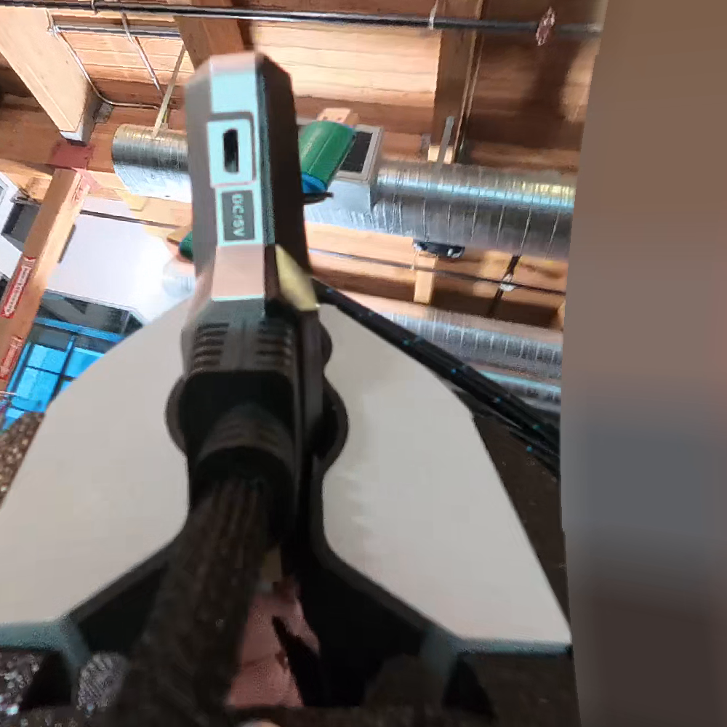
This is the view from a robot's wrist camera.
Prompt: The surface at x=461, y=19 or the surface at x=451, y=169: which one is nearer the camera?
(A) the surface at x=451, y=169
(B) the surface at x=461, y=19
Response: (B)

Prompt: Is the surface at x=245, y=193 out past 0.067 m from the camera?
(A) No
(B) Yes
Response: (B)

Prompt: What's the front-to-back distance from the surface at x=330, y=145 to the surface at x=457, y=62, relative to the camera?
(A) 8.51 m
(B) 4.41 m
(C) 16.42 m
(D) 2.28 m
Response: (D)

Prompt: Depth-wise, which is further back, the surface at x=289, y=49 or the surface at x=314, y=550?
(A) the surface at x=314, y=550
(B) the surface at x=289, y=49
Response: (B)

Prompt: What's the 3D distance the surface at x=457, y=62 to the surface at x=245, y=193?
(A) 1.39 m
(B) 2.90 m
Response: (B)

